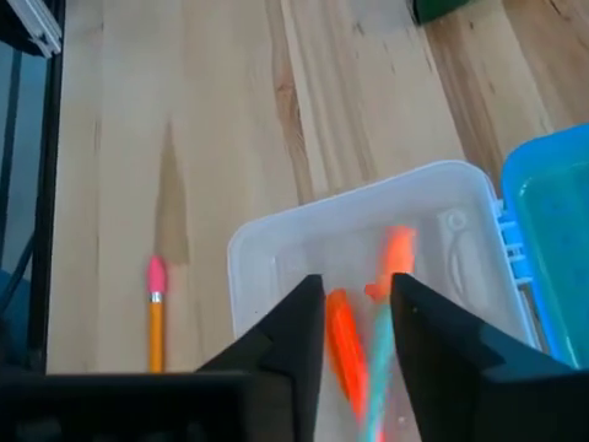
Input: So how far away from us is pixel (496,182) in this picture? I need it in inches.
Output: 7.7
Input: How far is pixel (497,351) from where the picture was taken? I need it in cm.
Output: 6.2
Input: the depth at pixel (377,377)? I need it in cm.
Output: 19.5
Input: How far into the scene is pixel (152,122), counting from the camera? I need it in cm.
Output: 32.5
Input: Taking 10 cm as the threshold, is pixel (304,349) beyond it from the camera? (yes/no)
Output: no
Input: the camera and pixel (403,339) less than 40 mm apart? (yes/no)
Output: no
